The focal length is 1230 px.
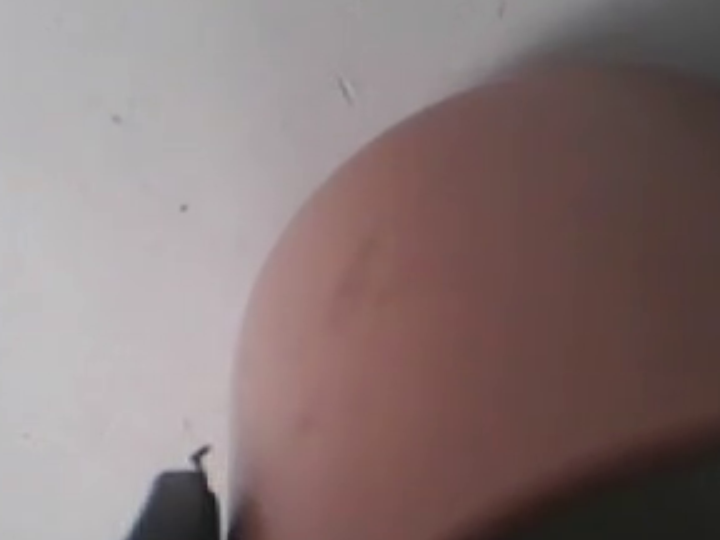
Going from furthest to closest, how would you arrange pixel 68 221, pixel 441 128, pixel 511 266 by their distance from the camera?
pixel 68 221 > pixel 441 128 > pixel 511 266

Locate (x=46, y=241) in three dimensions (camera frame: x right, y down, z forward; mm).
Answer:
(-42, -4, 163)

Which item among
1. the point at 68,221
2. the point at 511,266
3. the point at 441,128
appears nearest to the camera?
the point at 511,266

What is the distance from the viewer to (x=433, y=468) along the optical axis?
85 millimetres

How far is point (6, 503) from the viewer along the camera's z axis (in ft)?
0.578

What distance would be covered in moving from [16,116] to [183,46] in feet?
0.080

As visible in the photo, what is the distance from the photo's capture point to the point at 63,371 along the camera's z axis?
6.67 inches

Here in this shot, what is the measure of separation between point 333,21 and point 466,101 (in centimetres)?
2.0

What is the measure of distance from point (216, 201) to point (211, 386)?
2.7 cm

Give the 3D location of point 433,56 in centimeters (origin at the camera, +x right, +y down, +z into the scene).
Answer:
(0.9, -2.7, 15.7)

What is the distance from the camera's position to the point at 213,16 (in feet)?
0.507

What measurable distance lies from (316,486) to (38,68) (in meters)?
0.084

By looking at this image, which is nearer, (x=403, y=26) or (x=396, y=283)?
(x=396, y=283)

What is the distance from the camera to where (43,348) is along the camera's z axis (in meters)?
0.168

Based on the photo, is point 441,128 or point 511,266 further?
point 441,128

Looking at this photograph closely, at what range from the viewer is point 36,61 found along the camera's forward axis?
0.156 meters

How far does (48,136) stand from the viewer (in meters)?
0.159

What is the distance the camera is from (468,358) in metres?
0.093

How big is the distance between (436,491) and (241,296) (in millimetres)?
87

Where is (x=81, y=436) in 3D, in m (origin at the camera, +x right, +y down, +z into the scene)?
(-0.040, 0.024, 0.173)

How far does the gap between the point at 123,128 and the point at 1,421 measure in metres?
0.047

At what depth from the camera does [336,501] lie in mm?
91
